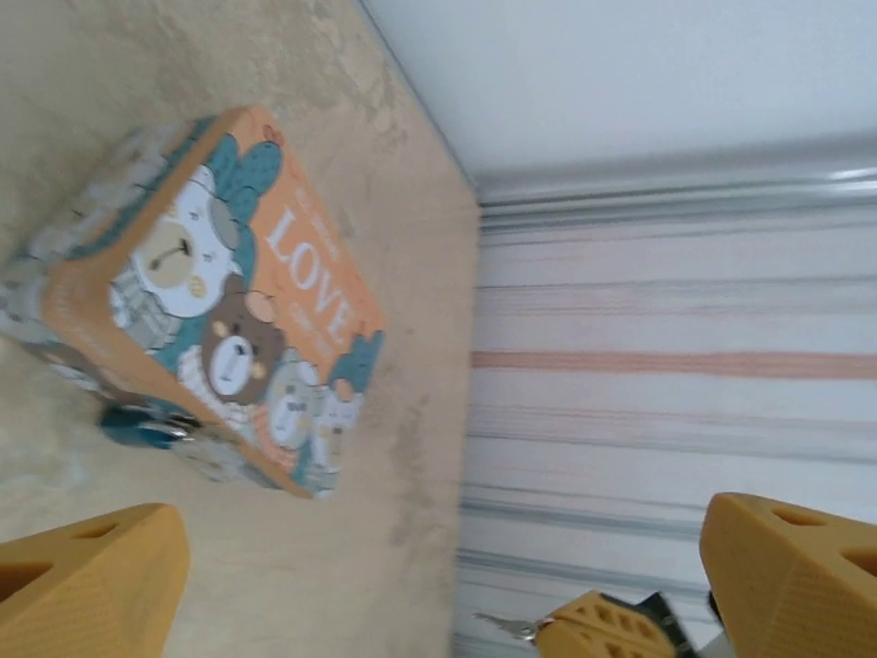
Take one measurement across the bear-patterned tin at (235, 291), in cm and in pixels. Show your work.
True span: about 18.2 cm
Opposite edges: (84, 189), (369, 382)
Span in pixels = sqrt((369 - 84)^2 + (382 - 189)^2) = 344 px
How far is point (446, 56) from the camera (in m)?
0.650
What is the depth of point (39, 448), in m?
0.223
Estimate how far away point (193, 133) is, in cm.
23.6
